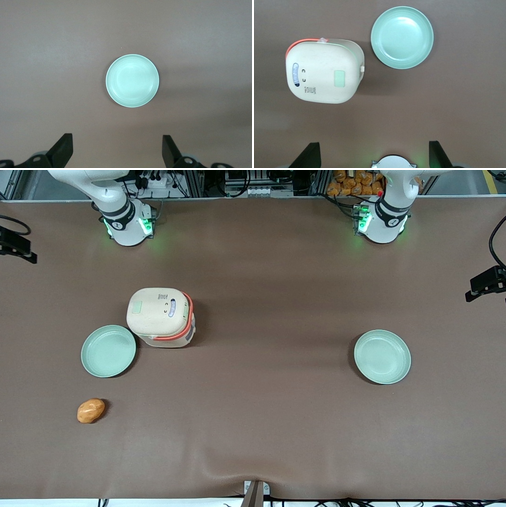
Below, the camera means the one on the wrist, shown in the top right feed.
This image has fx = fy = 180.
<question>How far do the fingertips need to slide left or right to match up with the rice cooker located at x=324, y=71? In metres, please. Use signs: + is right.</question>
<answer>-0.15</answer>
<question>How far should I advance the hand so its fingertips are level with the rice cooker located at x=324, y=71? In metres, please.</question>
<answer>0.31</answer>
